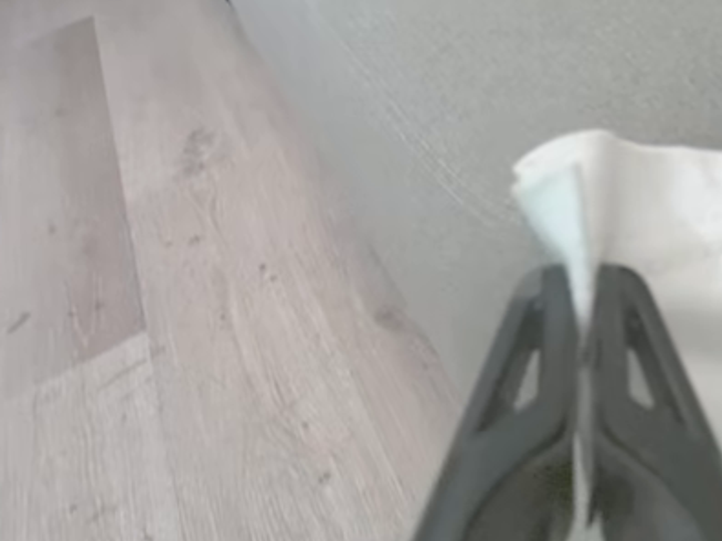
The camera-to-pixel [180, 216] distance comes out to 126.8 cm.
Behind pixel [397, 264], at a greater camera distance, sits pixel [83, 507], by 29.9 cm.
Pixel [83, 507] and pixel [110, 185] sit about 60.3 cm from each other.
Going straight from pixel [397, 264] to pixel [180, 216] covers 69.6 cm.
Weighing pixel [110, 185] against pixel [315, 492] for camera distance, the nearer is pixel [315, 492].
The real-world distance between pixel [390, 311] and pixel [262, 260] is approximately 21.9 cm.
